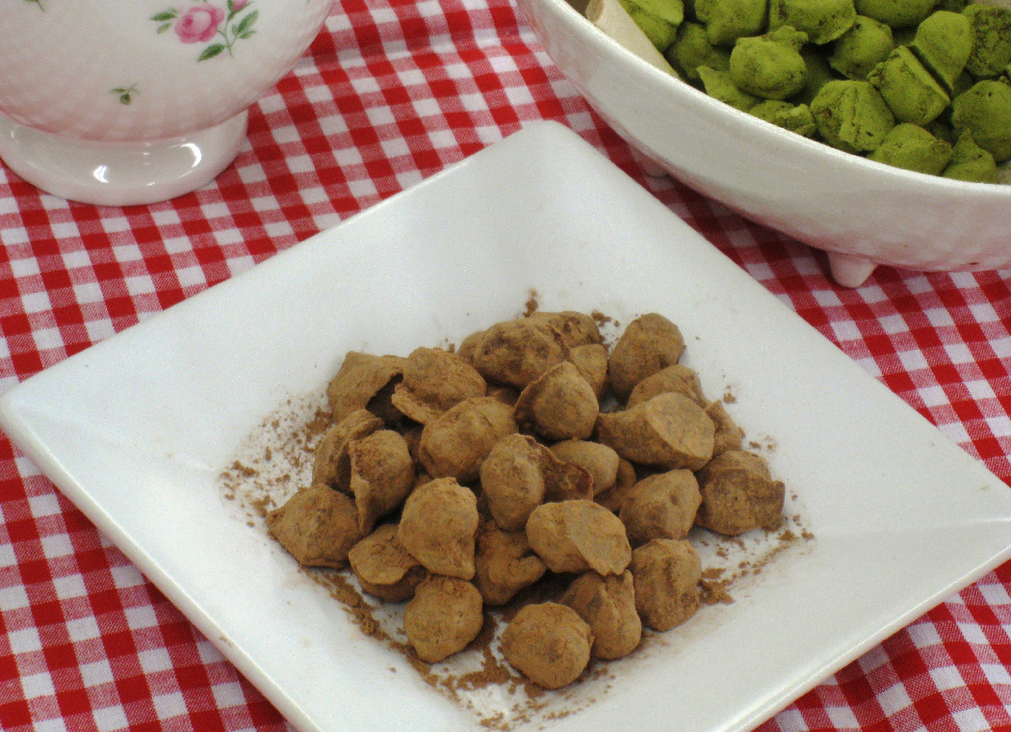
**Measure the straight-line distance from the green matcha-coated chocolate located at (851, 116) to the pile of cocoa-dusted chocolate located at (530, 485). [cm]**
15.4

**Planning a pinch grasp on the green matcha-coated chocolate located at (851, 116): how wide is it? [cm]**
2.1

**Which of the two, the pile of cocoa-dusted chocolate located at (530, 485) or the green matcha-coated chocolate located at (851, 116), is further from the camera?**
green matcha-coated chocolate

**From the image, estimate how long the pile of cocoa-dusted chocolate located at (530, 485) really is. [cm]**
12.8

